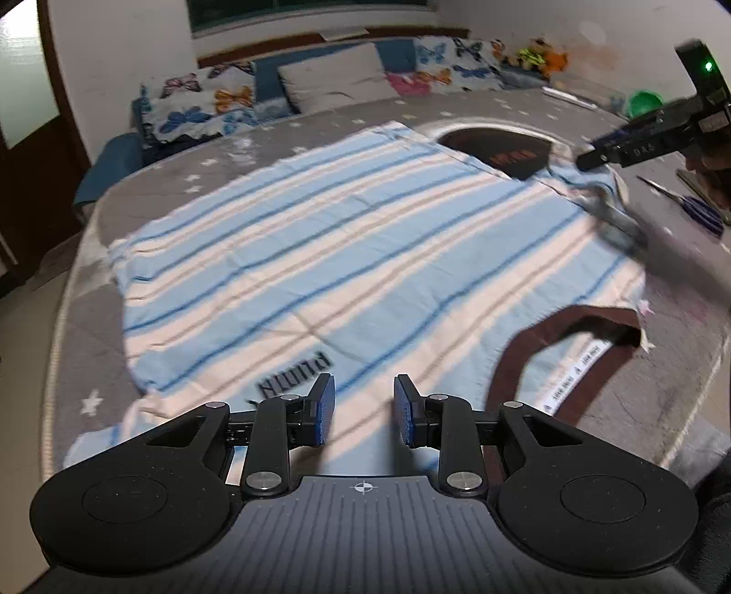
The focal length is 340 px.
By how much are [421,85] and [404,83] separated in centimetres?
10.6

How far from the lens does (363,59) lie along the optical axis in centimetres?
159.6

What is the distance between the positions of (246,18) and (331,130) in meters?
2.269

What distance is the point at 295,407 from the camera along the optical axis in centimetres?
10.3

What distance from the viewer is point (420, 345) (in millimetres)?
196

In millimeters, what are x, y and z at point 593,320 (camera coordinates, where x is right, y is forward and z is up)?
(157, 198, -13)

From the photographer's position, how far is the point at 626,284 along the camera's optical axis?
221mm

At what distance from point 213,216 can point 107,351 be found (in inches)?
6.80

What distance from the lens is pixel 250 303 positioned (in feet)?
0.754

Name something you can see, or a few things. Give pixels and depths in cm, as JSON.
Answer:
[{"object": "grey star-print tabletop", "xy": [92, 292], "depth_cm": 26.0}, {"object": "striped T-shirt", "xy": [347, 256], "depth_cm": 25.7}]

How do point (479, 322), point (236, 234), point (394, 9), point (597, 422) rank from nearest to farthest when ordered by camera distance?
1. point (597, 422)
2. point (479, 322)
3. point (236, 234)
4. point (394, 9)

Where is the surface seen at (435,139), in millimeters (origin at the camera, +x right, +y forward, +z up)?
(99, 437, 228)

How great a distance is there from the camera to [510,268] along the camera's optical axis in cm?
23.7

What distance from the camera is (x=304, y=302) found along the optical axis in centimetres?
22.6

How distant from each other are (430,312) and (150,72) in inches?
80.62

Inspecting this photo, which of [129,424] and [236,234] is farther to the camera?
[236,234]

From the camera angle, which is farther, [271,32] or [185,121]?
[271,32]

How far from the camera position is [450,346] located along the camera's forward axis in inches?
7.62
